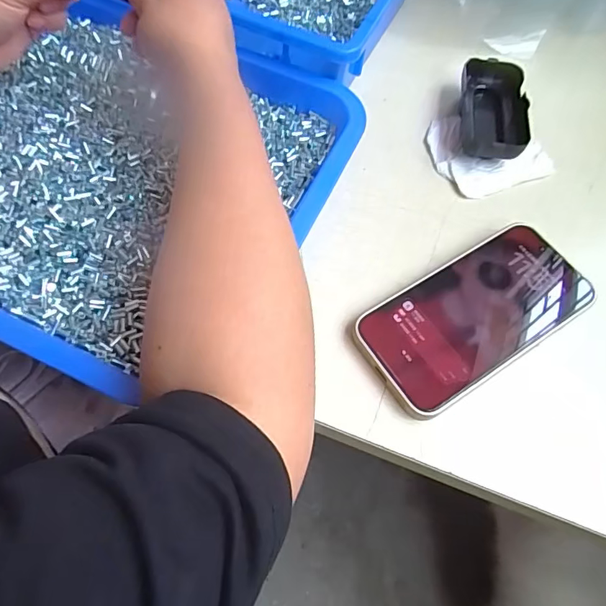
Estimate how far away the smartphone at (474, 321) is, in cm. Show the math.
Edges: (383, 378), (559, 253)
Actual size parallel to the image plane ≈ 14.8 cm
Size in the image = sqrt((559 - 383)^2 + (378 - 253)^2) = 216 px
Focal length ≈ 470 px
Depth = focal length * actual size / size in the image = 470 * 14.8 / 216 = 32.2 cm
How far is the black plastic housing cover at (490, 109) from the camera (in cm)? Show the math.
Edges: (494, 59), (494, 159)
Actual size parallel to the image plane ≈ 8.6 cm
Size in the image = 159 - 59 = 100 px
Depth = focal length * actual size / size in the image = 470 * 8.6 / 100 = 40.4 cm
